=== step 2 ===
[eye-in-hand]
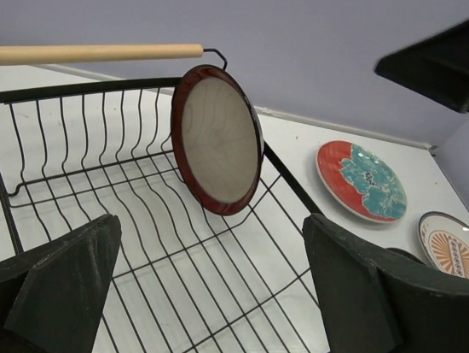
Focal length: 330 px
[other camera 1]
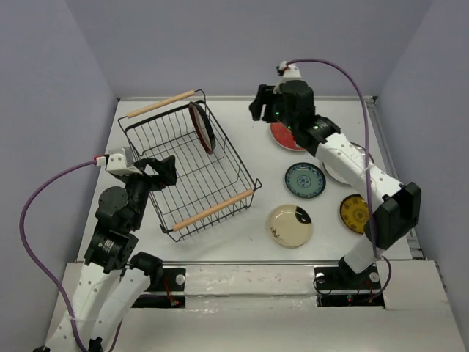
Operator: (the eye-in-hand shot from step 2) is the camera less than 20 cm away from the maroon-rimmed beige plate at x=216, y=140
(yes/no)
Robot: no
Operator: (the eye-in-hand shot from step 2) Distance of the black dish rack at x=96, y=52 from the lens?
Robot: It's 37 cm away.
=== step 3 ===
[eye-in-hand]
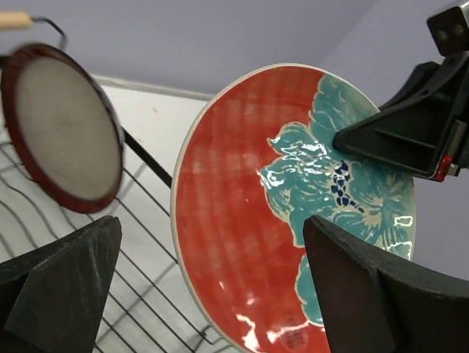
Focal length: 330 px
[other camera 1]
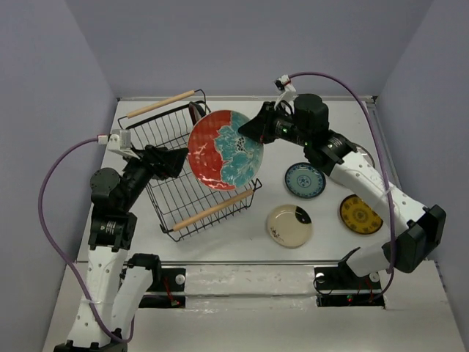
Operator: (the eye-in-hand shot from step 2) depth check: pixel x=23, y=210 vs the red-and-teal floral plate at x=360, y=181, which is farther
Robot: The farther one is the red-and-teal floral plate at x=360, y=181.
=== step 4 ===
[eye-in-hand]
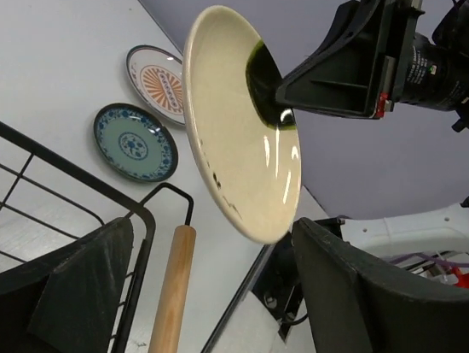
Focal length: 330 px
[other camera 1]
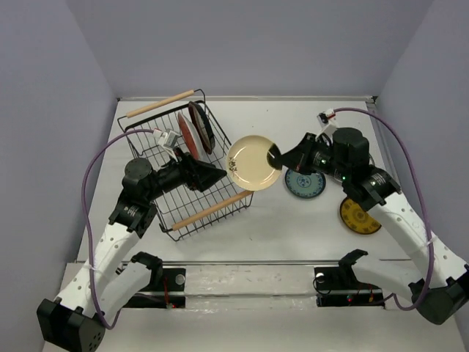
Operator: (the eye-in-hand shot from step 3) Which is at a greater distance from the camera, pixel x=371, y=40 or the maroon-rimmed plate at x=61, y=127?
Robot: Probably pixel x=371, y=40.
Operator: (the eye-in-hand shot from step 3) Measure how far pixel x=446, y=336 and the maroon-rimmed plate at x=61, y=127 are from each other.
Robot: Around 42 cm, point to point.
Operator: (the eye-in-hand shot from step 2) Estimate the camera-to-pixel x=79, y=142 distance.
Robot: That's 53 cm.
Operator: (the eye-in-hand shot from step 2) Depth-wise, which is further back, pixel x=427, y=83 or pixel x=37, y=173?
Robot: Pixel x=37, y=173, I'd say.
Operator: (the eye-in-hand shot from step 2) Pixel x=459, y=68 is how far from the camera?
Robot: It's 22 cm away.
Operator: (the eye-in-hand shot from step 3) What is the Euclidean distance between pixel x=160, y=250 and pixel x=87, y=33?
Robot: roughly 41 cm
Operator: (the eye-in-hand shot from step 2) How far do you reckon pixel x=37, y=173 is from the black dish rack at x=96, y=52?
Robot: Close to 21 cm.
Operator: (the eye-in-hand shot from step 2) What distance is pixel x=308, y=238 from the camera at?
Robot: Pixel x=308, y=238 sits about 15 cm away.
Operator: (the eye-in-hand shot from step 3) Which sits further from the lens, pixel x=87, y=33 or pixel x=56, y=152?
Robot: Pixel x=87, y=33, it's more distant.
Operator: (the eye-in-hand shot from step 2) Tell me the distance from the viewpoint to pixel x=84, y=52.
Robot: 36 cm from the camera.
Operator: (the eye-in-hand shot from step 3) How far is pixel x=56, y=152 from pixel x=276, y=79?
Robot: Around 32 cm.
